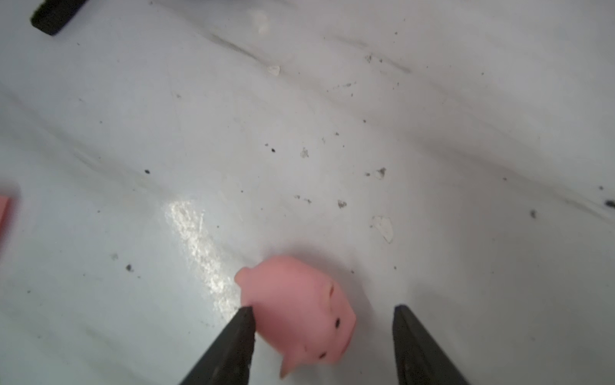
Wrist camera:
The depth of the bench seen at (361,114) is 12.9 centimeters.
The pink pig seen at (302,314) appears at a camera distance of 9.7 centimeters.
Along the camera's viewing axis, point (116,25) is 14.2 centimeters out.
Going straight from the pink pig seen at (302,314) to point (237,114) covers 9.3 centimeters.
The vector from the bench seen at (361,114) to point (171,243) has a length of 11.0 centimeters.
From the viewpoint of this photo, point (407,289) is 12.0 centimeters away.
